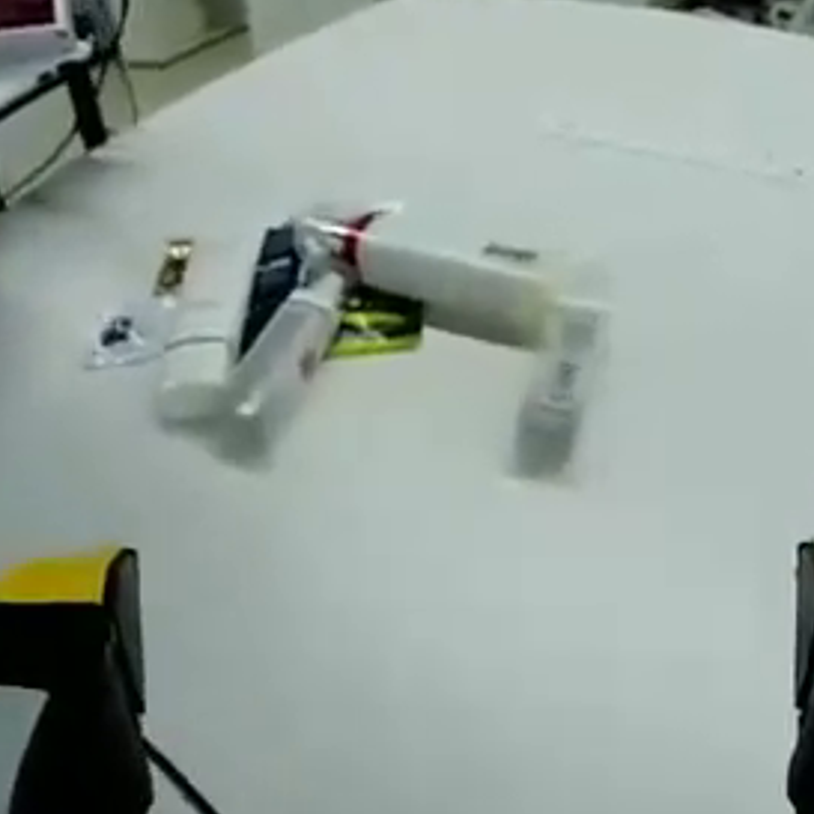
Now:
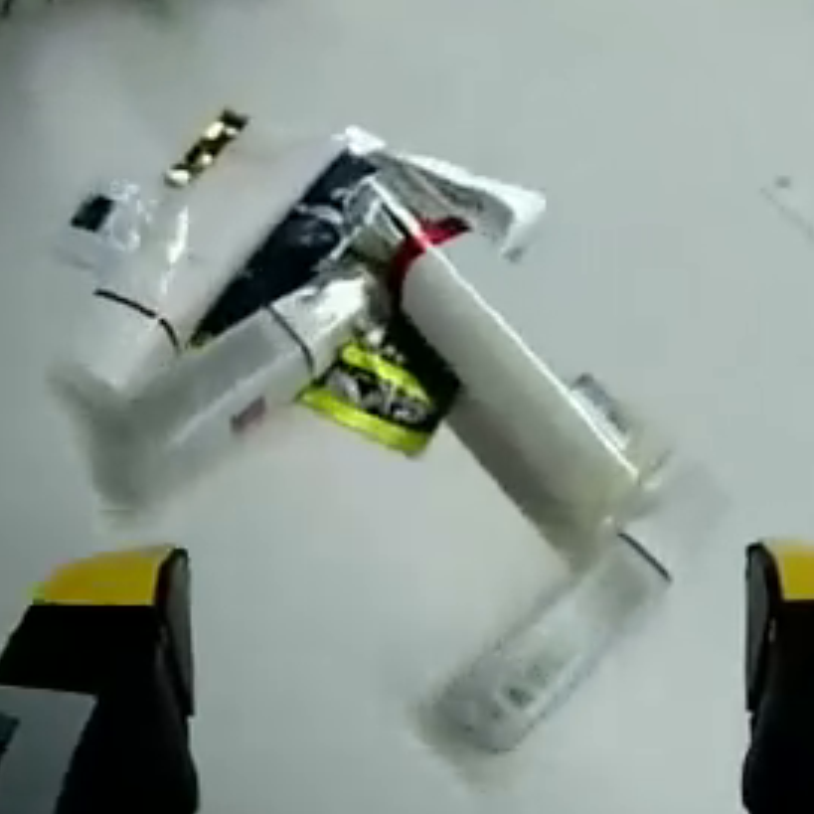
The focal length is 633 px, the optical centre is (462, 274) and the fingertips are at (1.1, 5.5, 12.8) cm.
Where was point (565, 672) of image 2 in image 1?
[581, 372]
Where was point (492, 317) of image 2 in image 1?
[419, 250]
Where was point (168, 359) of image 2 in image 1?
[237, 361]
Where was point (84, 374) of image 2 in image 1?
[192, 387]
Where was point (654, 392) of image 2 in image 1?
[539, 236]
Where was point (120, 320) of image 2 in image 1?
[198, 349]
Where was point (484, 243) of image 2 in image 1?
[393, 218]
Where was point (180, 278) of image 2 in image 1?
[218, 317]
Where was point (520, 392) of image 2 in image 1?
[460, 280]
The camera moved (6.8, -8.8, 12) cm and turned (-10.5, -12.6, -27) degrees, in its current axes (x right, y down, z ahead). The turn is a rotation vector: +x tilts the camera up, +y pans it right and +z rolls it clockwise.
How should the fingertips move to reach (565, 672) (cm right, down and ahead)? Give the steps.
Same point in image 1: (581, 372)
Lens distortion: too large to triangulate
Depth by eye ≈ 16.1 cm
Right of the camera ≈ 3.1 cm
Down from the camera ≈ 11.9 cm
Offset = (right, down, depth) - fingertips = (3.1, 11.9, 16.1) - (1.1, 5.5, 12.8) = (2.0, 6.4, 3.3) cm
If I closed now, would that point be between the fingertips? no
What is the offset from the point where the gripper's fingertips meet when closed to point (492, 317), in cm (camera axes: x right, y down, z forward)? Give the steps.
Same point in image 1: (419, 250)
Lens distortion: small
Corrected for the turn = (419, 250) rotated by (10.5, 12.6, 27) degrees = (599, 150)
Disparity in y = 150 - 317 = -167 px
Pixels from centre = 150 - 274 = -124 px
Depth = (focal length * move down - pixels from centre * move ahead) / disparity = (633 * (-8.8) - (-124) * 12) / (-167) = (-5570.4 - (-1488)) / (-167) = -4082.4 / (-167) = 24.4 cm
Right of the camera = (x - centre x) * depth / focal length = (492 - 462) * 24.4 / 633 = 1.2 cm
Down from the camera = (y - centre y) * depth / focal length = (317 - 274) * 24.4 / 633 = 1.7 cm
Offset = (right, down, depth) - fingertips = (1.2, 1.7, 24.4) - (1.1, 5.5, 12.8) = (0.1, -3.8, 11.6) cm
If I closed now, would that point be between the fingertips? no
